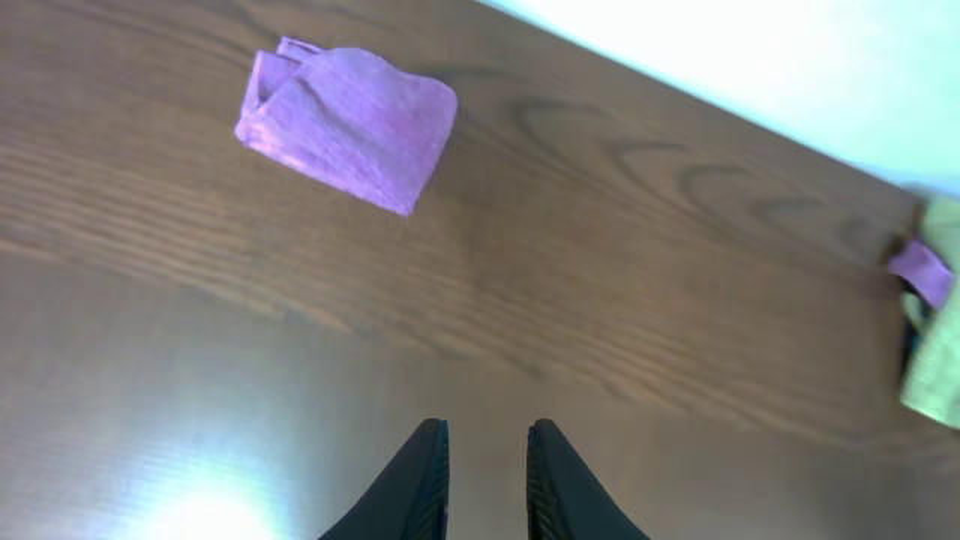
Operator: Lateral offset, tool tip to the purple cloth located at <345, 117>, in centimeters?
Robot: 11.1 left
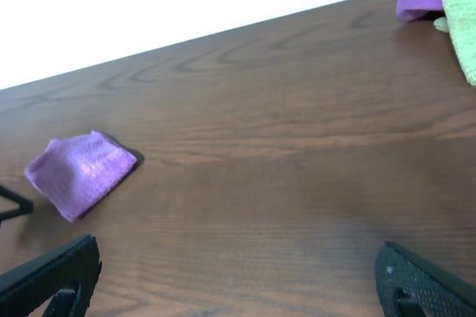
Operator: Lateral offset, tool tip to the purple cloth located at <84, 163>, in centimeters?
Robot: 22.2 left
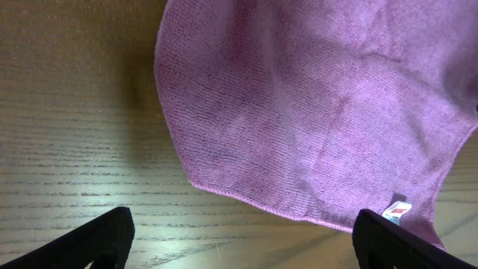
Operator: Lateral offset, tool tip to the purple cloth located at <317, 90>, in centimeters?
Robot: 5.7 right
